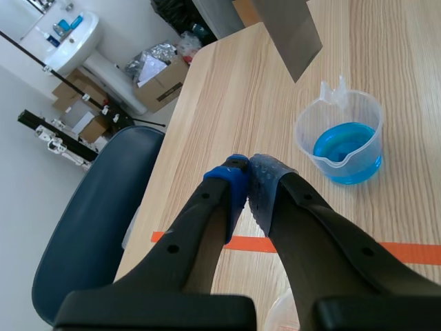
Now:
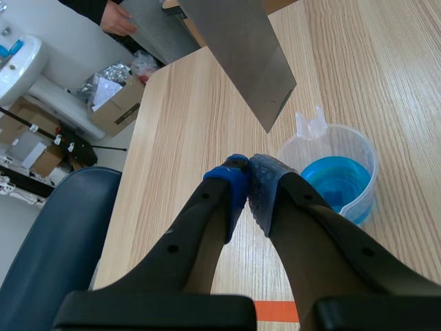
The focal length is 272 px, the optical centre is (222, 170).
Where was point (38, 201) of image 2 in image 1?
[84, 163]
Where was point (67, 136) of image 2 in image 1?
[113, 108]
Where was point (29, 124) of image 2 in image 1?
[82, 93]
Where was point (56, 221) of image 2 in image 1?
[107, 167]
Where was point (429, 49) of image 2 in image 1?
out of view
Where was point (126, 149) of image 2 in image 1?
[165, 126]
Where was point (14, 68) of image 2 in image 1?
[73, 41]
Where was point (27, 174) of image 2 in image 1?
[76, 139]
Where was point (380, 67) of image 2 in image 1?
[410, 49]
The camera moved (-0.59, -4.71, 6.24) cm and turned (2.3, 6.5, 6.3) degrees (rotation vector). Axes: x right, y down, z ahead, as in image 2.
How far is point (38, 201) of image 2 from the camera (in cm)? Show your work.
Match in image 1: (84, 163)
Lens distortion: small
Corrected for the turn = (84, 163) rotated by (-2.3, -6.5, -6.3) degrees = (43, 192)
Disparity in y = 192 - 201 = -9 px, too small to triangulate
Depth ~ 151.6 cm
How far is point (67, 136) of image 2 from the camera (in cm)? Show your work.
Match in image 1: (113, 108)
Lens distortion: small
Corrected for the turn = (113, 108) rotated by (-2.3, -6.5, -6.3) degrees = (70, 131)
Disparity in y = 131 - 136 = -5 px, too small to triangulate
Depth ~ 190.9 cm
